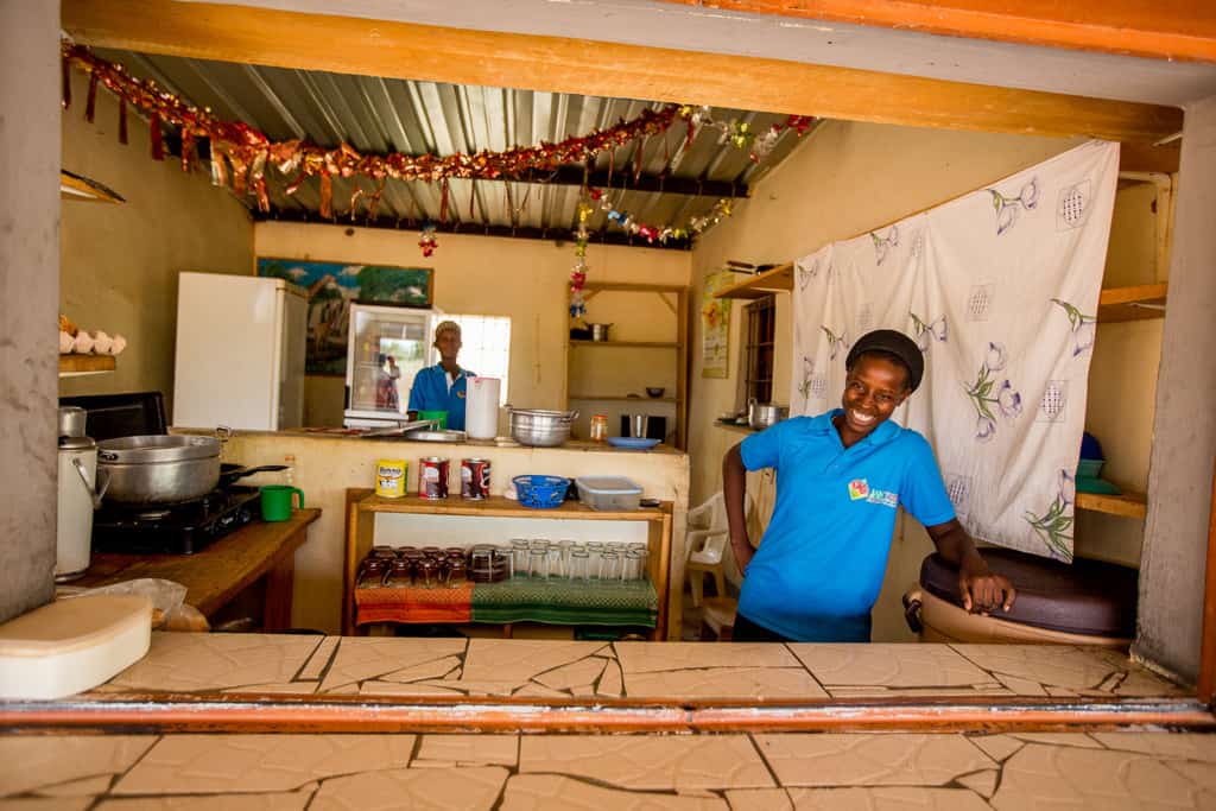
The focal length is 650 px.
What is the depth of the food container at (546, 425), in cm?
298.2
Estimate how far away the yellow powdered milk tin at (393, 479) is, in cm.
279.1
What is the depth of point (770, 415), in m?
3.799
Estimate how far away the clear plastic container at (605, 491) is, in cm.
277.5
